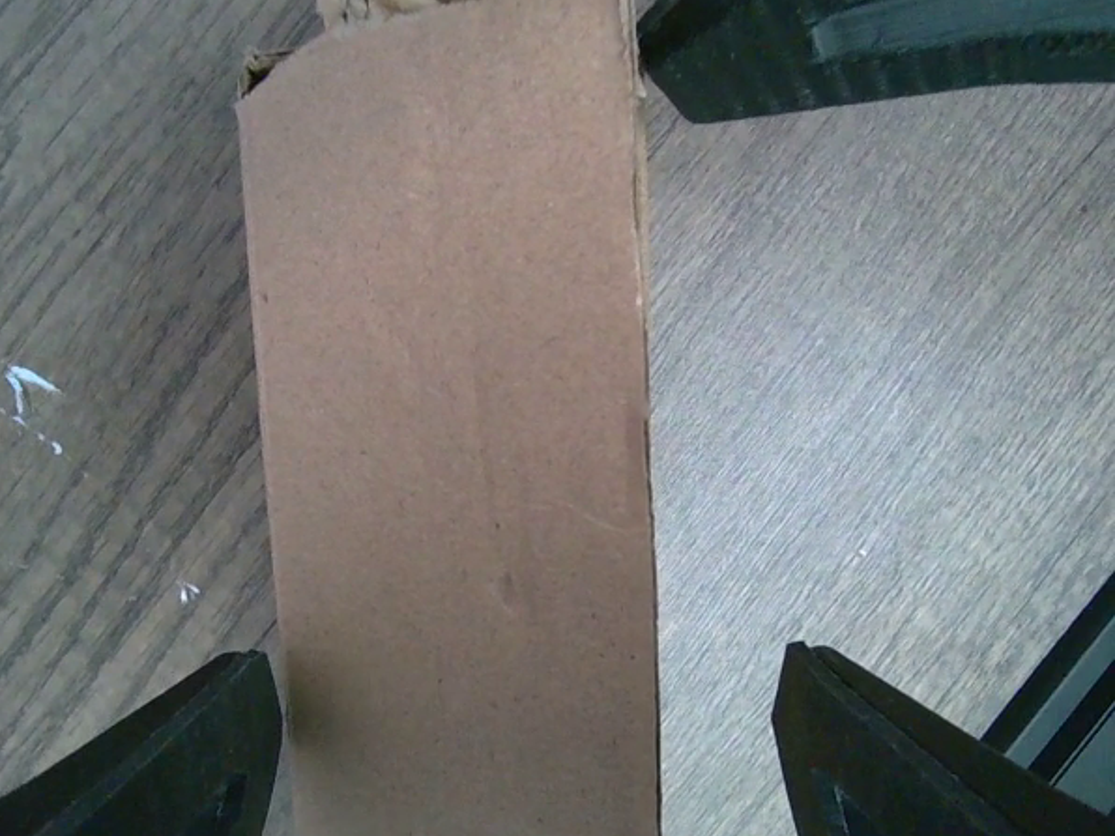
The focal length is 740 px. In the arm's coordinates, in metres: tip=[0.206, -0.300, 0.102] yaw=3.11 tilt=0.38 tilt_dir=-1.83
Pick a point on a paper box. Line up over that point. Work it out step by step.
Paper box: pixel (444, 156)
Going straight down, the gripper lands at: (528, 692)
Offset right in the picture ≈ -0.009 m
Offset up in the picture ≈ 0.064 m
Picture right, in the arm's axes = (cos(yaw), sin(yaw)) = (cos(3.11), sin(3.11)) = (-1.000, 0.032)
Picture up, in the arm's axes = (-sin(yaw), cos(yaw)) = (-0.032, -1.000)
Move = offset right × picture right + offset up × picture up = -0.009 × (-1.000, 0.032) + 0.064 × (-0.032, -1.000) = (0.007, -0.064) m
Goal = tip + move = (0.206, -0.300) + (0.007, -0.064) = (0.213, -0.364) m
Distance to move = √(0.007² + (-0.064)²) = 0.064 m
Lined up before the move (within 0.02 m)? 0.064 ≥ 0.02, so no
